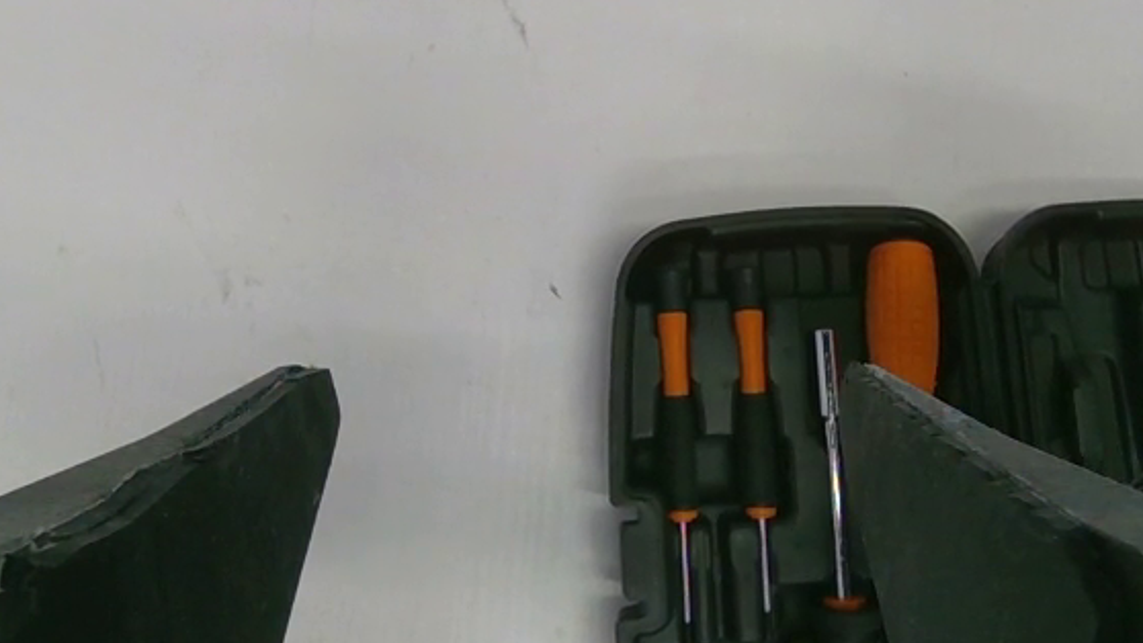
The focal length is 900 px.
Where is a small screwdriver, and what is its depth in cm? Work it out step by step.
Pixel: (679, 422)
Edge pixels: (665, 269), (691, 624)
Size in pixels = sqrt((691 - 665)**2 + (624 - 269)**2) = 356 px
True size ~ 13.3 cm
Depth = focal length * true size / size in pixels = 900 * 13.3 / 356 = 33.6 cm
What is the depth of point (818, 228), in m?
0.354
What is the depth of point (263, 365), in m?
0.369
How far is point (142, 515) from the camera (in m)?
0.088
